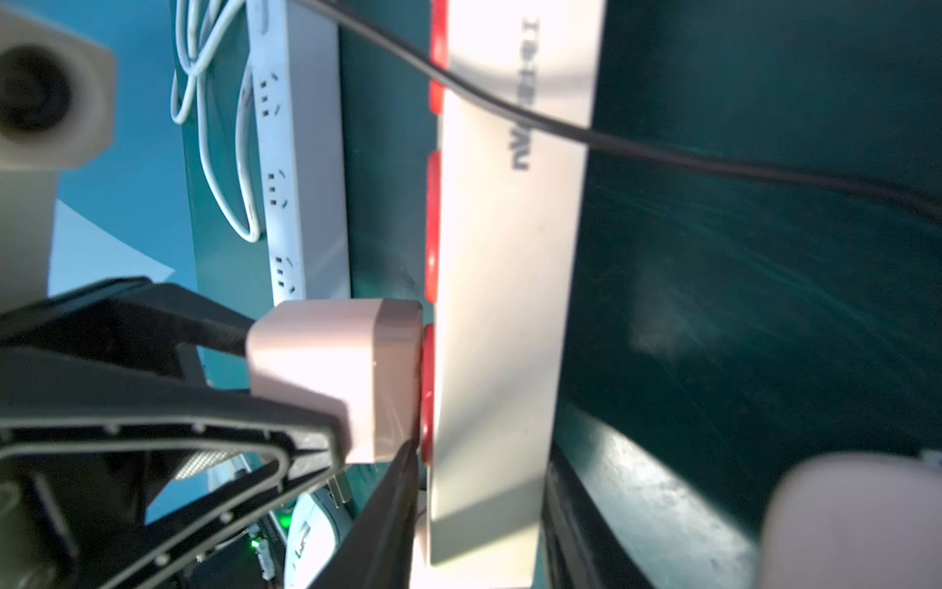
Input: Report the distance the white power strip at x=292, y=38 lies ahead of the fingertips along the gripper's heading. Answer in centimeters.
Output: 10.7
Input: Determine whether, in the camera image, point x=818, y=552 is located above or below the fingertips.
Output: below
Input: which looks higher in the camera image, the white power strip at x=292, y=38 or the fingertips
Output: the white power strip at x=292, y=38
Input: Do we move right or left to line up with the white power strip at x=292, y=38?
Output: left
